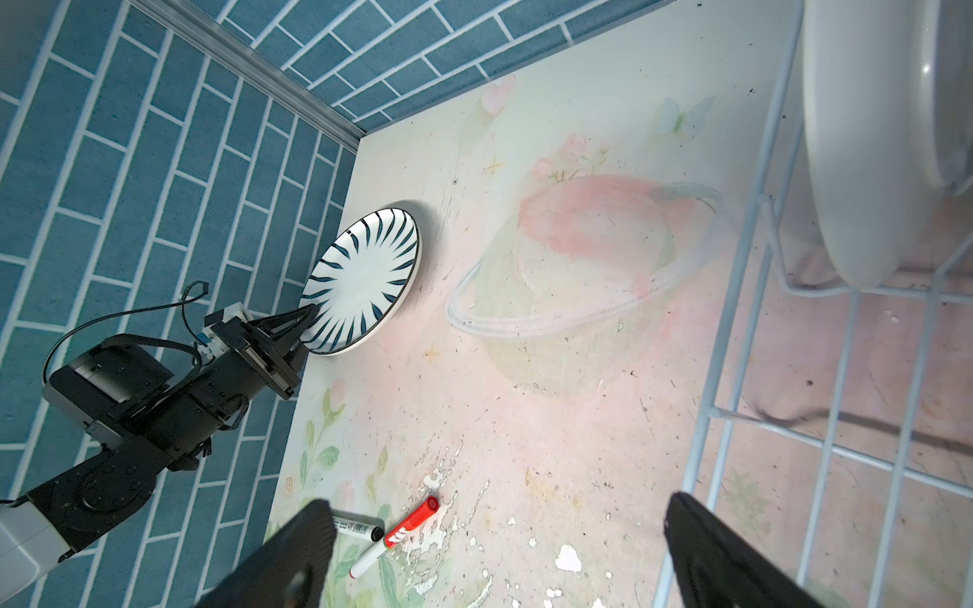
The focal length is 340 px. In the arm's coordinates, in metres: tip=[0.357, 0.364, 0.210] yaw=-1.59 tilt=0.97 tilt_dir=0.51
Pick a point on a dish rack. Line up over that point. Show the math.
Dish rack: pixel (842, 369)
Spot straight below the gripper: (657, 469)
Gap right in the picture ≈ 0.110 m
Gap up in the picture ≈ 0.054 m
Picture right, in the arm's axes = (cos(yaw), sin(yaw)) = (cos(-1.59), sin(-1.59)) = (-0.019, -1.000)
Picture up, in the arm's axes = (-sin(yaw), cos(yaw)) = (1.000, -0.019)
Move = gap right * picture right + gap up * picture up = 0.110 * (-0.019, -1.000) + 0.054 * (1.000, -0.019) = (0.052, -0.111) m
New position = tip + move = (0.357, 0.364) + (0.052, -0.111) = (0.409, 0.253) m
Distance to move = sqrt(0.052^2 + (-0.111)^2) = 0.123 m
Already lined up (within 0.02 m)? 0.123 >= 0.02, so no
